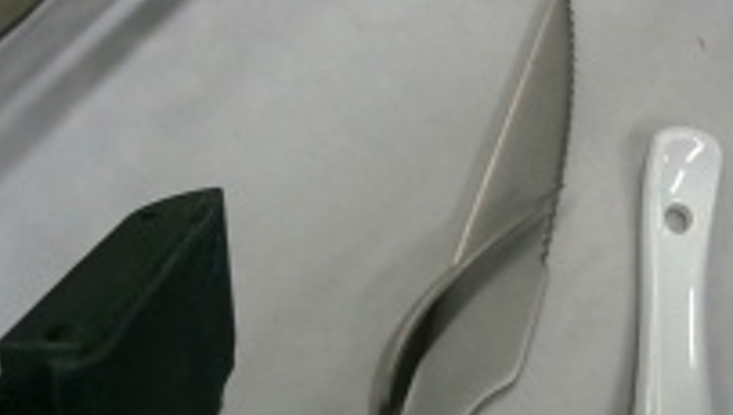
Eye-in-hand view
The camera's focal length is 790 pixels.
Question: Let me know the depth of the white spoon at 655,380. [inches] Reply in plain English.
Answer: Seen from the camera, the white spoon at 655,380 lies at a depth of 6.5 in.

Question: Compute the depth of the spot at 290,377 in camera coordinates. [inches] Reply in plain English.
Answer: Looking through the camera, the spot at 290,377 is about 6.5 in away.

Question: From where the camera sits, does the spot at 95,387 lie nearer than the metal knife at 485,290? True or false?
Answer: true

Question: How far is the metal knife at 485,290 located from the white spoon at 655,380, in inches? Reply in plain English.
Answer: The segment joining the metal knife at 485,290 and the white spoon at 655,380 has a length of 1.6 in.

